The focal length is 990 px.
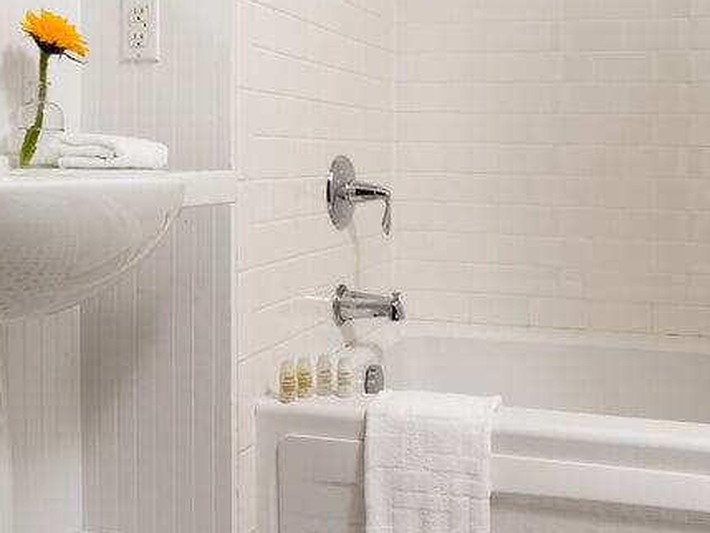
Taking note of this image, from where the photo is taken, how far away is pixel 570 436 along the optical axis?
1822 mm

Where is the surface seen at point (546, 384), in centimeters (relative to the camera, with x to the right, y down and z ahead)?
(55, 34, 281)

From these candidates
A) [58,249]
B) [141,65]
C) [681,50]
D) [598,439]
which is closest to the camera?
[58,249]

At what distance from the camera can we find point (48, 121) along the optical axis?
1921mm

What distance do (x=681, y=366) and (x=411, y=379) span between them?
0.78 metres

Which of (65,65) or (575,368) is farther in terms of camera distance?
(575,368)

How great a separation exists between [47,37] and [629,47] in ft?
5.40

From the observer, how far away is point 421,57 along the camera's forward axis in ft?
9.96

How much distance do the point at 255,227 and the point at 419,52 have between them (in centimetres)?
114

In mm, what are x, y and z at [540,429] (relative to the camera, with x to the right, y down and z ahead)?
(352, 310, 1842)

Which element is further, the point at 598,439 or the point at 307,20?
the point at 307,20

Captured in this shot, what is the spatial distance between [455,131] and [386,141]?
8.4 inches

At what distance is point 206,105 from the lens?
2.07 meters

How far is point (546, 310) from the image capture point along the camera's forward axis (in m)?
2.92

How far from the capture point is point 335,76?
256 cm

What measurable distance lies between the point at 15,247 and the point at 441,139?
198 cm

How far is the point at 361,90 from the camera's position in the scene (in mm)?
2775

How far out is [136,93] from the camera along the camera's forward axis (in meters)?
2.15

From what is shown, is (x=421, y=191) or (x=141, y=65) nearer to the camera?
(x=141, y=65)

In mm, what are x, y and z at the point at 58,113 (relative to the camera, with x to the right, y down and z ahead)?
(-553, -286, 1934)

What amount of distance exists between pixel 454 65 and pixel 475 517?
5.14ft

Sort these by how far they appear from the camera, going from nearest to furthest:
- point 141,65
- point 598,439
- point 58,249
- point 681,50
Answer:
point 58,249, point 598,439, point 141,65, point 681,50

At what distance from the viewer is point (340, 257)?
263 cm
